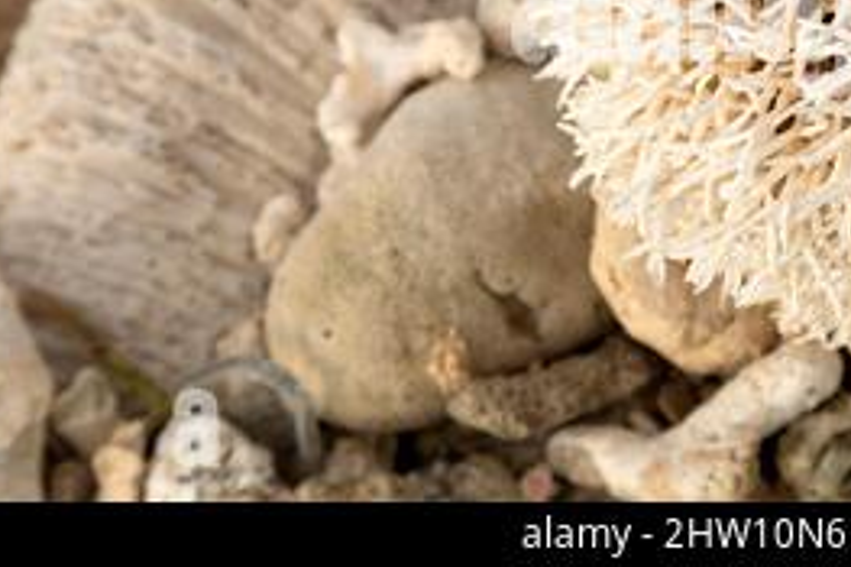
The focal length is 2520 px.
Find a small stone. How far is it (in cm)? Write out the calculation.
Pixel: (438, 257)
Endpoints: (318, 409), (554, 92)
Size in the image = √((554 - 318)² + (409 - 92)²) = 395 px
Actual size ≈ 5.6 cm
Depth = focal length × actual size / size in the image = 2520 × 5.6 / 395 = 35.7 cm
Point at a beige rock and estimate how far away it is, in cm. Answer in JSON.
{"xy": [208, 59], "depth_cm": 37.7}
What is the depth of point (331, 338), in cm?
35.2
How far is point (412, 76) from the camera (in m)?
0.37
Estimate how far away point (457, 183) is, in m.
0.35
